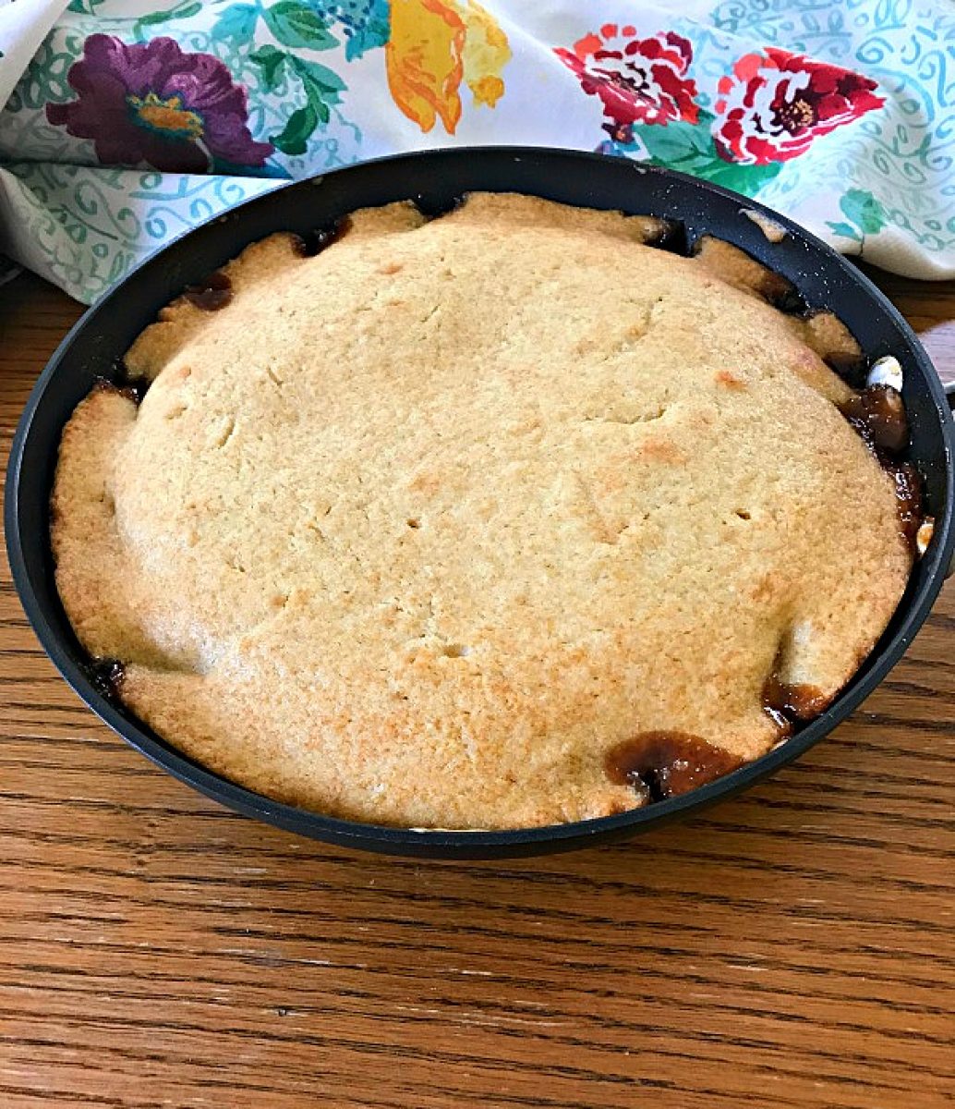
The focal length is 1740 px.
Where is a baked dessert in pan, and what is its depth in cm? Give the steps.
Pixel: (483, 514)
Endpoints: (51, 533), (915, 500)
Size in the image = sqrt((915 - 51)^2 + (533 - 500)^2) = 865 px
Real size: about 24.5 cm
Depth = focal length * real size / size in the image = 1740 * 24.5 / 865 = 49.3 cm
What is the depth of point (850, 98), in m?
0.622
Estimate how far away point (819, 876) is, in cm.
47.1
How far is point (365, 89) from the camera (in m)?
0.618
